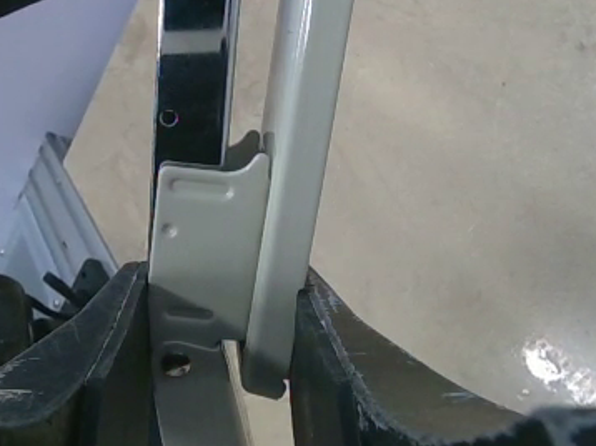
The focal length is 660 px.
1. Find the distance between the spot at pixel [373, 275] and the camera.
13.3 in.
2. When you look at this photo, can you tell me which of the two, the spot at pixel [435, 72] or the spot at pixel [24, 89], is positioned farther away from the camera that took it?
The spot at pixel [24, 89].
3. which of the spot at pixel [526, 210] and the spot at pixel [357, 395] does the camera see from farther away
The spot at pixel [526, 210].
4. Where along the depth axis is the spot at pixel [405, 165], counting from the camera?
13.2 in.
5. How far does the camera sit from the spot at pixel [456, 218]?
12.2 in.
6. How far does the spot at pixel [357, 395] sit from the spot at pixel [456, 218]?
9.5 in.
7. What's the straight distance from the spot at pixel [373, 275] over to the spot at pixel [435, 72]?
4.2 in.
